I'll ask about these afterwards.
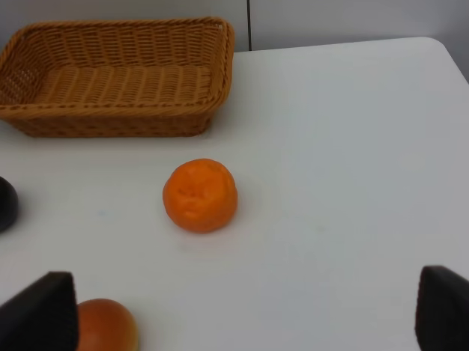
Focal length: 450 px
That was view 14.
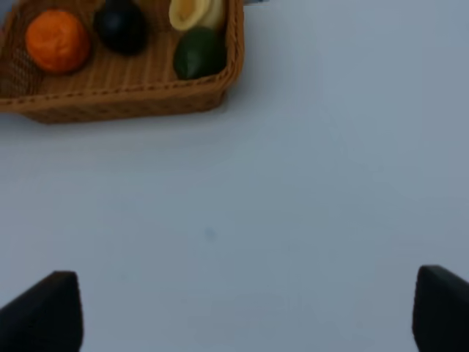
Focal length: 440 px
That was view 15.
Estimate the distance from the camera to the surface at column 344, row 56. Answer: Approx. 529 mm.
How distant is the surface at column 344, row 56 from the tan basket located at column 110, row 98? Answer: Approx. 276 mm.
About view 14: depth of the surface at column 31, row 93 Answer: Approx. 619 mm.
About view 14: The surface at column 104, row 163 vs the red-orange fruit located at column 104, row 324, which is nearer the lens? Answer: The red-orange fruit located at column 104, row 324.
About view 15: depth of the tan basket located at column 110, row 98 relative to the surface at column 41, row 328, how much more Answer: Approx. 358 mm.
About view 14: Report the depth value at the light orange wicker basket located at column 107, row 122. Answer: Approx. 519 mm.
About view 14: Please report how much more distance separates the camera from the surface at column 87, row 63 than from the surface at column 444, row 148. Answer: Approx. 163 mm.
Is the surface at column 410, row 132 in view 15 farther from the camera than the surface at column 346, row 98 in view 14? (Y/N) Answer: N.
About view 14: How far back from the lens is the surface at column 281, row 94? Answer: Approx. 595 mm.
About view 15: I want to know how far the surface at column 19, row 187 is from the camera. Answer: Approx. 499 mm.
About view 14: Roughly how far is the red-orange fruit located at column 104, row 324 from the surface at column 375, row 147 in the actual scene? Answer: Approx. 342 mm.
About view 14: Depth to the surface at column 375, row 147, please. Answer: Approx. 514 mm.
